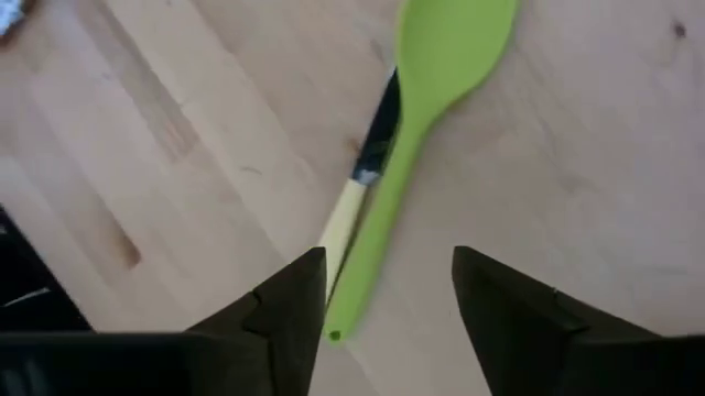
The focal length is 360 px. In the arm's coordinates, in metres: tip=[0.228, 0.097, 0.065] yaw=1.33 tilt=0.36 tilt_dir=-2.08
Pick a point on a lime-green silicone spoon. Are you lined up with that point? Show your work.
Lime-green silicone spoon: at (424, 131)
Spot straight below the gripper: (425, 202)
Gap right in the picture ≈ -0.002 m
Gap up in the picture ≈ 0.036 m
Picture right, in the arm's axes = (cos(yaw), sin(yaw)) = (cos(1.33), sin(1.33)) = (0.238, 0.971)
Picture up, in the arm's axes = (-sin(yaw), cos(yaw)) = (-0.971, 0.238)
Move = gap right · picture right + gap up · picture up = -0.002 · (0.238, 0.971) + 0.036 · (-0.971, 0.238) = (-0.035, 0.007) m
New position = tip + move = (0.228, 0.097) + (-0.035, 0.007) = (0.193, 0.104) m
Distance to move = √((-0.035)² + 0.007²) = 0.036 m
Lined up (within 0.02 m)? 0.036 ≥ 0.02, so no
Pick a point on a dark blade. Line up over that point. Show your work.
Dark blade: at (358, 198)
Spot straight below the gripper: (425, 202)
Gap right in the picture ≈ -0.032 m
Gap up in the picture ≈ 0.001 m
Picture right, in the arm's axes = (cos(yaw), sin(yaw)) = (cos(1.33), sin(1.33)) = (0.238, 0.971)
Picture up, in the arm's axes = (-sin(yaw), cos(yaw)) = (-0.971, 0.238)
Move = gap right · picture right + gap up · picture up = -0.032 · (0.238, 0.971) + 0.001 · (-0.971, 0.238) = (-0.009, -0.031) m
New position = tip + move = (0.228, 0.097) + (-0.009, -0.031) = (0.219, 0.066) m
Distance to move = √((-0.009)² + (-0.031)²) = 0.032 m
Lined up before moving (within 0.02 m)? 0.032 ≥ 0.02, so no
